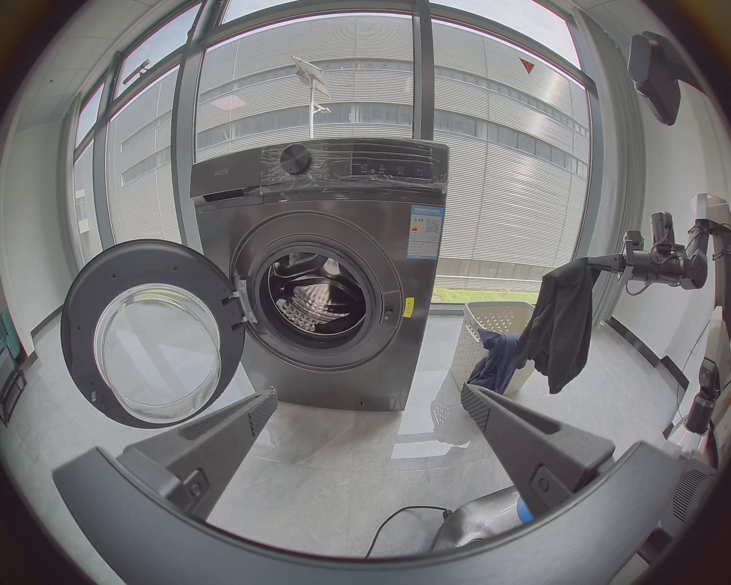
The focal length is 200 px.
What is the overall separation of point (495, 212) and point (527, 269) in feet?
1.81

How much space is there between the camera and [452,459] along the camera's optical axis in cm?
50.1

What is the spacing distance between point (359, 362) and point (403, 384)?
171 millimetres

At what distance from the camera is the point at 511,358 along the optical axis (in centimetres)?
51.7

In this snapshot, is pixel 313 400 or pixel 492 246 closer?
pixel 313 400

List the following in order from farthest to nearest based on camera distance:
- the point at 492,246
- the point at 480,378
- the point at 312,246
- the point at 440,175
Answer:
the point at 492,246 > the point at 480,378 > the point at 312,246 > the point at 440,175

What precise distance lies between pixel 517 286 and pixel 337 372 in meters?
1.49

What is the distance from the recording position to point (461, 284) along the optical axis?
130.2cm

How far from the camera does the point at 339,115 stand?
2.746 feet

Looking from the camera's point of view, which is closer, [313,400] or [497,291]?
[313,400]

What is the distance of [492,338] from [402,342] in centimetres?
29.9

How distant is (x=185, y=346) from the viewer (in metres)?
0.32

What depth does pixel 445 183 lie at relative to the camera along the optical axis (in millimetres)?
332

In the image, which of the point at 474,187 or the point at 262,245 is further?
the point at 474,187

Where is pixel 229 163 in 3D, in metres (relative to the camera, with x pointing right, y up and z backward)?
(-0.294, 0.279, -0.329)

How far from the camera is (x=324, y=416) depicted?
26.14 inches

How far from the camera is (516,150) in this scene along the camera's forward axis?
0.86m

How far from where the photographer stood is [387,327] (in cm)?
49.9

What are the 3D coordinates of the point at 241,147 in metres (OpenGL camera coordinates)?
(-0.740, 0.874, -0.905)

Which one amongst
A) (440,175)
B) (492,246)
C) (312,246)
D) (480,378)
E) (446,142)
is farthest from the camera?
(492,246)

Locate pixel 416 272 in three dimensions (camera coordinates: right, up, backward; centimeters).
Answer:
(11.3, 4.2, -42.4)

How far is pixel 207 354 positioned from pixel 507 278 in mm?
1691

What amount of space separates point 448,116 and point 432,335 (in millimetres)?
1264
